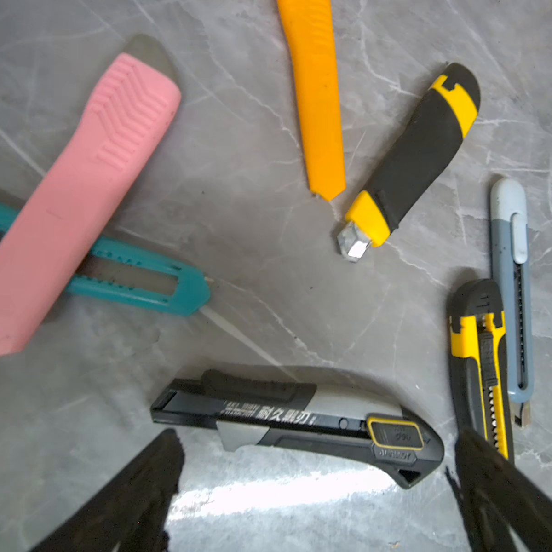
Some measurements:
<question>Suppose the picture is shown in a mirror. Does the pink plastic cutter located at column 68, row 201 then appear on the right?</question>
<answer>yes</answer>
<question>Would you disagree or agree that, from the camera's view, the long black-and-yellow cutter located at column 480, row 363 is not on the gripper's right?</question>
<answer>disagree</answer>
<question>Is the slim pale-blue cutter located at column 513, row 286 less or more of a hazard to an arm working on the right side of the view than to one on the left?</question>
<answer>more</answer>
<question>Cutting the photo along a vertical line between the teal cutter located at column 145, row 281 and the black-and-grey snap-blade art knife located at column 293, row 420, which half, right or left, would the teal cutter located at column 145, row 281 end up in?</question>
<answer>left</answer>
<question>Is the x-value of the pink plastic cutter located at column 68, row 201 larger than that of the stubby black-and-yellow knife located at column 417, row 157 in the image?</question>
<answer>no</answer>
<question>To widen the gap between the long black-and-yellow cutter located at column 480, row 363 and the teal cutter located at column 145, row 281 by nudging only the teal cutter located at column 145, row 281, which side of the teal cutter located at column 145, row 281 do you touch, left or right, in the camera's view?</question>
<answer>right</answer>
